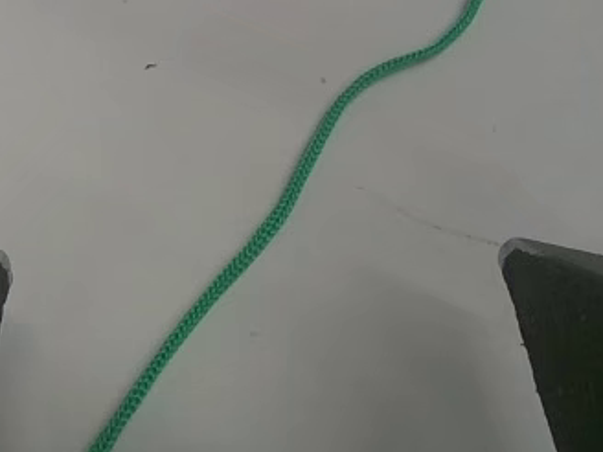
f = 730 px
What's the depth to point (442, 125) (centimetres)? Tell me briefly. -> 14.0 cm from the camera.
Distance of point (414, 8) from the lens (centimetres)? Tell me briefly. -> It's 15.4 cm away.
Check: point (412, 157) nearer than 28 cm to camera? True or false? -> true
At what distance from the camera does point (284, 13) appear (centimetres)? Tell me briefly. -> 15.1 cm, roughly.
